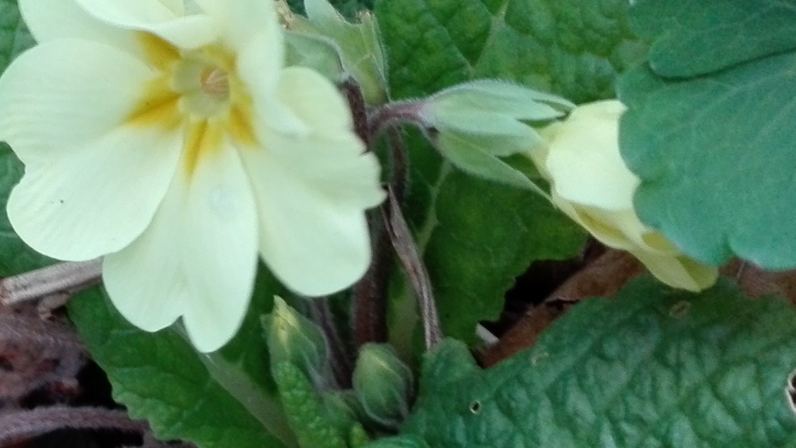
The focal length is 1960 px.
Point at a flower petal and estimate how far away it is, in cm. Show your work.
Location: (313, 193)
Edge pixels: (306, 70), (318, 294)
Size in the image = sqrt((318 - 306)^2 + (294 - 70)^2) = 224 px
Real size: about 1.7 cm
Distance = focal length * real size / size in the image = 1960 * 1.7 / 224 = 14.9 cm
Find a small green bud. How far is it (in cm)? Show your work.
Location: (489, 126)
Edge pixels: (417, 122), (564, 115)
Size in the image = sqrt((564 - 417)^2 + (122 - 115)^2) = 147 px
Real size: about 1.2 cm
Distance = focal length * real size / size in the image = 1960 * 1.2 / 147 = 16.0 cm
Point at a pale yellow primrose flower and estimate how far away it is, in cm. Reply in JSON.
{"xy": [171, 121], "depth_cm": 16.5}
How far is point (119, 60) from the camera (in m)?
0.159
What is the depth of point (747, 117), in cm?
16.4
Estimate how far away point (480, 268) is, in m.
0.195
